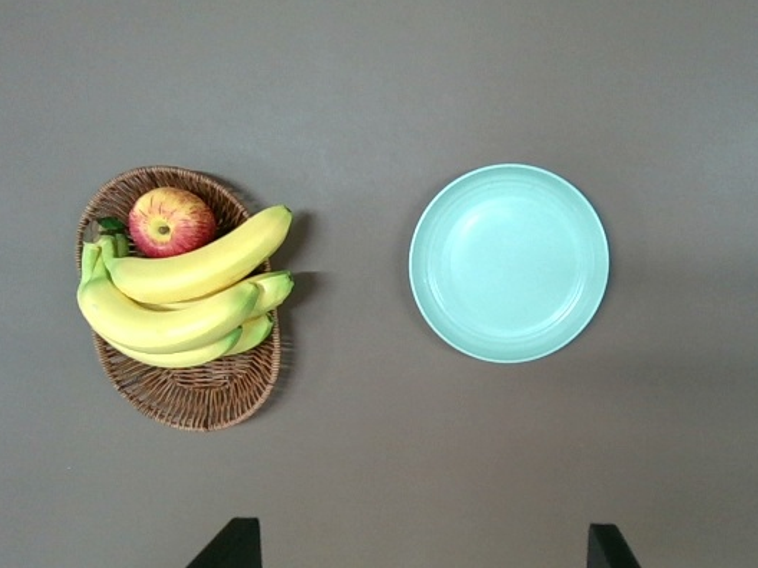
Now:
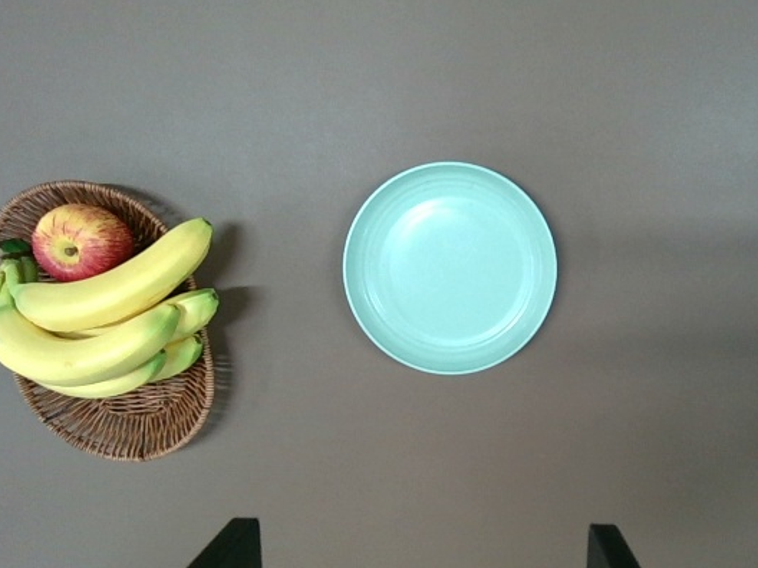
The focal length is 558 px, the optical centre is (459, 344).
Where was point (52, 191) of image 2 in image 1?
[147, 175]
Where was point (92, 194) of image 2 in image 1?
[183, 179]
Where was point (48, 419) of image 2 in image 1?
[122, 387]
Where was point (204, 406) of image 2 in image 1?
[269, 382]
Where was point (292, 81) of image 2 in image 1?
[372, 83]
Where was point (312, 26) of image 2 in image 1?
[394, 34]
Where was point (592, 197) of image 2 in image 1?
[644, 203]
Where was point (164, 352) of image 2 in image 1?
[241, 327]
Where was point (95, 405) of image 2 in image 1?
[164, 377]
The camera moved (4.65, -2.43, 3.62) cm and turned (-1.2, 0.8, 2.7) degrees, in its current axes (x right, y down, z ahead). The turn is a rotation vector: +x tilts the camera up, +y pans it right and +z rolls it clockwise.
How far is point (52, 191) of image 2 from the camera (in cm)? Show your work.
Match in image 1: (147, 175)
Lens distortion: small
Without the rotation = (147, 175) rotated by (1.2, -0.8, -2.7) degrees = (127, 176)
Parallax in x = 127 - 52 = 75 px
Pixels from centre = 127 - 459 = -332 px
Depth = (focal length * move right - pixels from centre * move ahead) / parallax = (558 * 4.65 - (-332) * 3.62) / 75 = (2594.7 - (-1201.84)) / 75 = 3796.54 / 75 = 50.6 cm
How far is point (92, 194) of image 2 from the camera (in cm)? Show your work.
Match in image 1: (183, 179)
Lens distortion: small
Without the rotation = (183, 179) rotated by (1.2, -0.8, -2.7) degrees = (164, 179)
Parallax in x = 164 - 92 = 72 px
Pixels from centre = 164 - 459 = -295 px
Depth = (focal length * move right - pixels from centre * move ahead) / parallax = (558 * 4.65 - (-295) * 3.62) / 72 = (2594.7 - (-1067.9)) / 72 = 3662.6 / 72 = 50.9 cm
